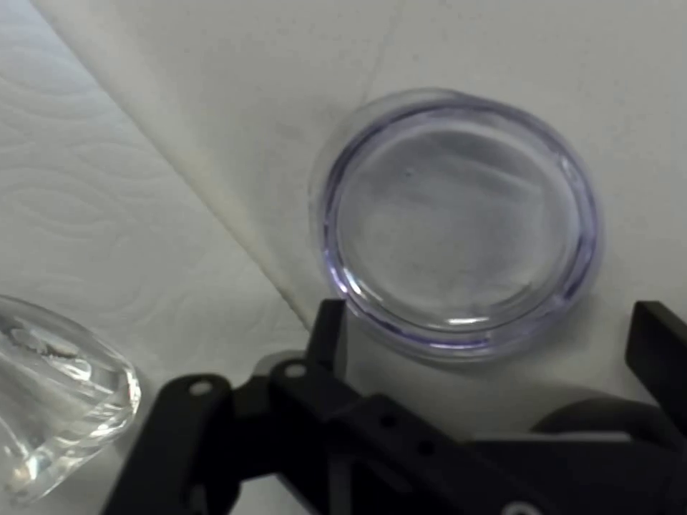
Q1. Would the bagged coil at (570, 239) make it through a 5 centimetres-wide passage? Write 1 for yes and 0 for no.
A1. No bagged coil in view

